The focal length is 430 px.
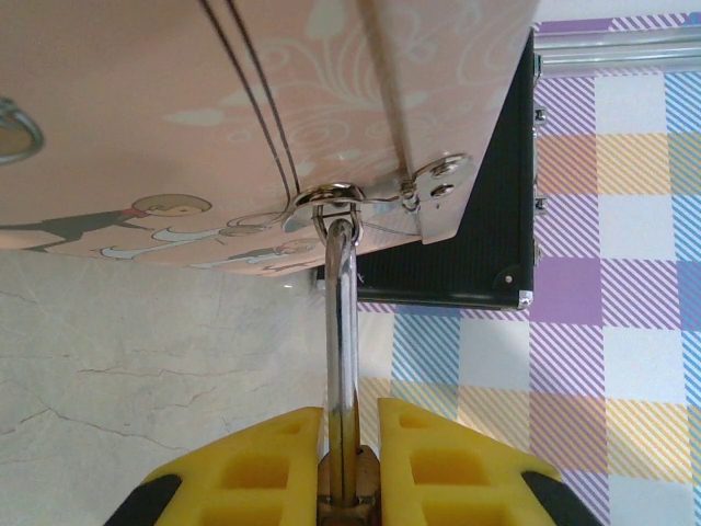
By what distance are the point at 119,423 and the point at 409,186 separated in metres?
0.16

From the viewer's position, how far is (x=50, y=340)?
141 mm

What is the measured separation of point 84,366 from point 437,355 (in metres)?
0.48

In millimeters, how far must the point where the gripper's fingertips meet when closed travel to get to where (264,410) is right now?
259

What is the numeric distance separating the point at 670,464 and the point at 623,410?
0.237ft

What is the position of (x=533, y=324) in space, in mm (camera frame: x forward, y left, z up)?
(555, -246, -78)

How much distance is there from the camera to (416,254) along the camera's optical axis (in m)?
0.41

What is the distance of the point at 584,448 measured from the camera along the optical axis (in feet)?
1.69

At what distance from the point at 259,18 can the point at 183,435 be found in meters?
0.23

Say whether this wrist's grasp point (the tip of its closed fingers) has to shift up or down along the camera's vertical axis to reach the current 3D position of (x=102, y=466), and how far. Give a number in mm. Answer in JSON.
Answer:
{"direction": "down", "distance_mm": 43}

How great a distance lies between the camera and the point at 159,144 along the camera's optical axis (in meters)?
0.06

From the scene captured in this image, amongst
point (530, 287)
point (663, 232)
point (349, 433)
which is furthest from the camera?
point (663, 232)

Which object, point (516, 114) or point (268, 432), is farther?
point (516, 114)

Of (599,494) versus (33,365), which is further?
(599,494)

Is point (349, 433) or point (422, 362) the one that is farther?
point (422, 362)

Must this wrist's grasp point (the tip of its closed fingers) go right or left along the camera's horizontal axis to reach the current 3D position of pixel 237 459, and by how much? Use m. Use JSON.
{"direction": "left", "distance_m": 0.018}

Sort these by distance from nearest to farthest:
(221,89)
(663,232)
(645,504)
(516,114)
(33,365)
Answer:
1. (221,89)
2. (33,365)
3. (516,114)
4. (645,504)
5. (663,232)

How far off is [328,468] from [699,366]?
0.62 metres

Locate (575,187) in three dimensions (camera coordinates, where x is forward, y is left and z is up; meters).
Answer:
(0.580, -0.314, 0.104)

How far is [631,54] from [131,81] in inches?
28.68

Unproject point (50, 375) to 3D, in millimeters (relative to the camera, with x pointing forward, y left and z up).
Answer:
(141, 97, -37)

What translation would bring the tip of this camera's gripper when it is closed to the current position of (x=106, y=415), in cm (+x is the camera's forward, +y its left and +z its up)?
(7.4, 9.4, -2.4)

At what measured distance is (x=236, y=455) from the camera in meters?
0.07

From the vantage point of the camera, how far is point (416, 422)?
0.08m

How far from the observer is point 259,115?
0.187ft

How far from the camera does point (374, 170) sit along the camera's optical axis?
0.08 meters

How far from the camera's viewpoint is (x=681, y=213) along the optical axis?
0.55 meters
